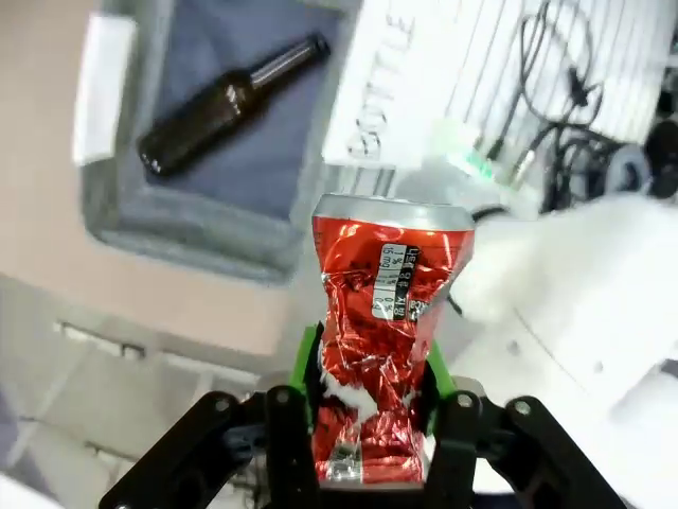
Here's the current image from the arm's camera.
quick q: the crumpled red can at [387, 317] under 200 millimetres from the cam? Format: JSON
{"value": true}
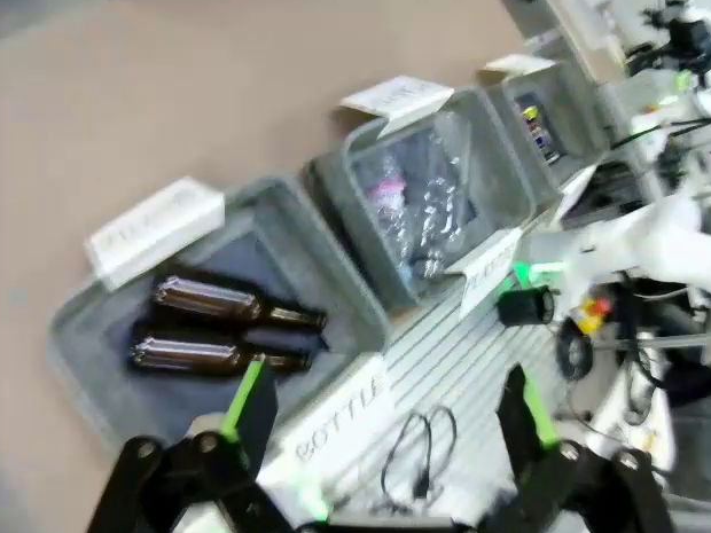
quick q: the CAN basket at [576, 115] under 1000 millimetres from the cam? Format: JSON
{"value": true}
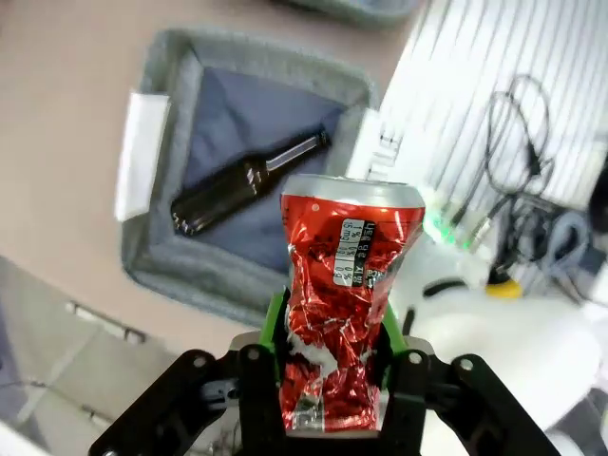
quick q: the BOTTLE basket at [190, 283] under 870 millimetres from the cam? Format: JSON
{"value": true}
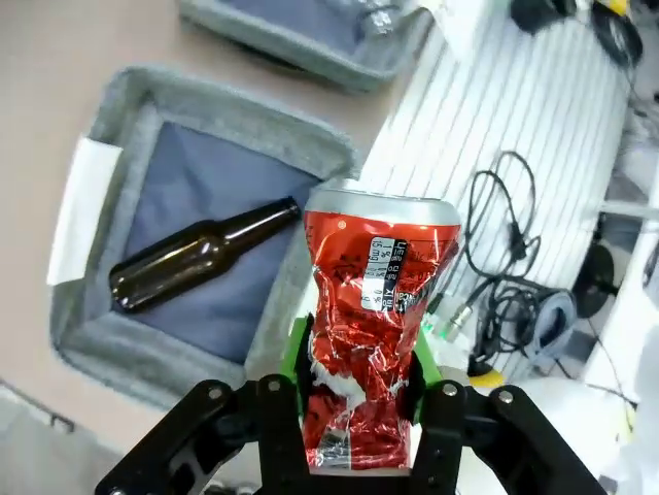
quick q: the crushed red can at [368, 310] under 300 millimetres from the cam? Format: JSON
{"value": true}
